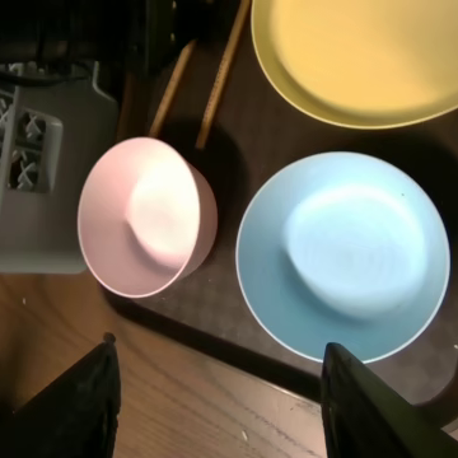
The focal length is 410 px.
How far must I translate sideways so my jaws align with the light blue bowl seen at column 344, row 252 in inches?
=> 3.3 inches right.
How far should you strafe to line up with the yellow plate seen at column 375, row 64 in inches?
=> 4.1 inches right.
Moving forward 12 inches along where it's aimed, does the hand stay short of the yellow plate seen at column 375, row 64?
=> No.
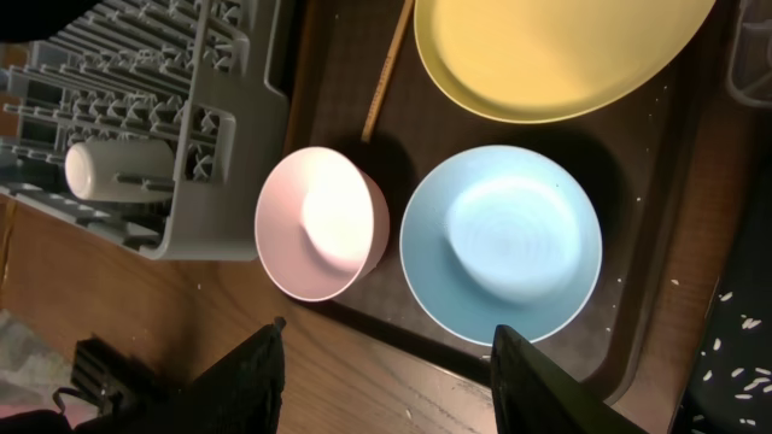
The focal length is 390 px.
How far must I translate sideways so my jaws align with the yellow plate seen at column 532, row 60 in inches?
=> 4.0 inches right.
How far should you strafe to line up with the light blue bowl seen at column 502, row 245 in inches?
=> 3.2 inches right.
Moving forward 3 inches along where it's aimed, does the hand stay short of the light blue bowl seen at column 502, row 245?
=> Yes.
